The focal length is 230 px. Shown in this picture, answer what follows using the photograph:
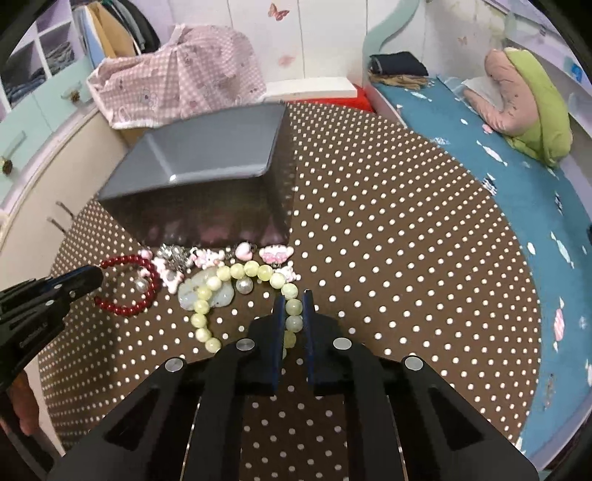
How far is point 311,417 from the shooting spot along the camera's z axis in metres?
0.103

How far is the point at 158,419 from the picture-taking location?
0.123 feet

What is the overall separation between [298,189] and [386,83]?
4.136 feet

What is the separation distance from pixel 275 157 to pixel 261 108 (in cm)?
7.5

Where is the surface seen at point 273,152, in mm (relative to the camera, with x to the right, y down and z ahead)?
(-10, -50, 116)

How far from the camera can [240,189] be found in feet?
0.384

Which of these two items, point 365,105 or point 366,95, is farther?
point 366,95

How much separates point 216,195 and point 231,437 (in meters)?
0.114

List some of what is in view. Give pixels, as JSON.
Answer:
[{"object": "bed", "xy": [518, 155]}]

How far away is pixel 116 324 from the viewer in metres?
0.145

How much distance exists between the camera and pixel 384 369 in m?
0.063

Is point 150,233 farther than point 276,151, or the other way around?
point 150,233

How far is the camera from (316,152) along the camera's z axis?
21.8 cm

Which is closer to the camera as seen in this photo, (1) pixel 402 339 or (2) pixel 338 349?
(2) pixel 338 349

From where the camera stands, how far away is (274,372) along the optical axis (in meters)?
0.063

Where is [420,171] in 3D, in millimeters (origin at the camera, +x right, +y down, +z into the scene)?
(126, -74, 191)

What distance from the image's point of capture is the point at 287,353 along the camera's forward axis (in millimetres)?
126

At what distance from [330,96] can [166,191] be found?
1.253 meters
